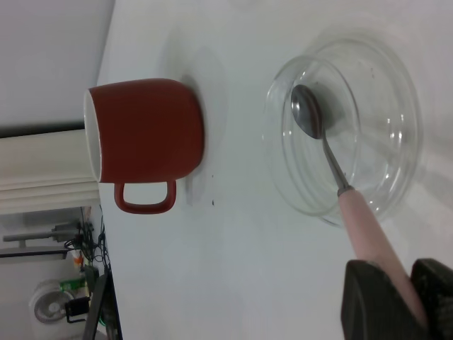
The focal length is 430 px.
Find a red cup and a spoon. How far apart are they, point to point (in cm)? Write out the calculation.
Red cup: at (144, 124), depth ≈ 34.1 cm
Spoon: at (371, 246), depth ≈ 12.9 cm
Offset in the image plane ≈ 12.3 cm
Depth offset = 34.1 - 12.9 = 21.2 cm
Total distance = √(offset in the image plane² + depth offset²) = √(12.3² + 21.2²) = 24.5 cm
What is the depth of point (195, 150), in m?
0.367
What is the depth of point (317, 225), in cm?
23.8
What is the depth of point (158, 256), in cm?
57.1
